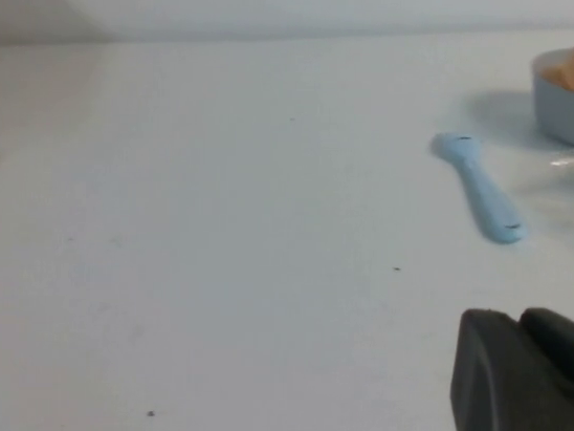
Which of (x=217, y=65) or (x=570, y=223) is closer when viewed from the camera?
(x=570, y=223)

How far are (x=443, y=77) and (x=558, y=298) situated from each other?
0.35 m

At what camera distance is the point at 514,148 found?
0.52m

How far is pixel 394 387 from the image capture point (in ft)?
1.01

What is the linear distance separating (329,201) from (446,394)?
0.604 ft

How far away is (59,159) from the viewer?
0.52m

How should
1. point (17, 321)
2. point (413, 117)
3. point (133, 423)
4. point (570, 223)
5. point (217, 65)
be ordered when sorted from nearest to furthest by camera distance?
1. point (133, 423)
2. point (17, 321)
3. point (570, 223)
4. point (413, 117)
5. point (217, 65)

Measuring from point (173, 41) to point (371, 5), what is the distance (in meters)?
0.24

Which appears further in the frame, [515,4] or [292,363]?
[515,4]

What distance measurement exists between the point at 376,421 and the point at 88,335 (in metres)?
0.16

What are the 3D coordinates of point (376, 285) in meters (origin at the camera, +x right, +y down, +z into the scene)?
(0.052, 0.041, 0.374)

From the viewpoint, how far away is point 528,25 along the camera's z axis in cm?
79.5

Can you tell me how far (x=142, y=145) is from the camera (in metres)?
0.54

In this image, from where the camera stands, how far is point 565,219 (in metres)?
0.43

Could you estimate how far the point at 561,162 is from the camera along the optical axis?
499 millimetres

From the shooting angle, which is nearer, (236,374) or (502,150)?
(236,374)

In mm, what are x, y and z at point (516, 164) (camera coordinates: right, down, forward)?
(176, -39, 497)

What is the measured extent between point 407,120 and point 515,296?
0.25 metres

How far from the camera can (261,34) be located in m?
0.78

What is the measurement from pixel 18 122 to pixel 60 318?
298 mm

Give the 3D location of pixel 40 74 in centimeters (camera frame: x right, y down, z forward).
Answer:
(-26.7, -15.2, 69.1)

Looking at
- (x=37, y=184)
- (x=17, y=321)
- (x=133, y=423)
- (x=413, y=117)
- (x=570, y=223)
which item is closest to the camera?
(x=133, y=423)

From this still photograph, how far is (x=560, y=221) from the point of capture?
0.43 m
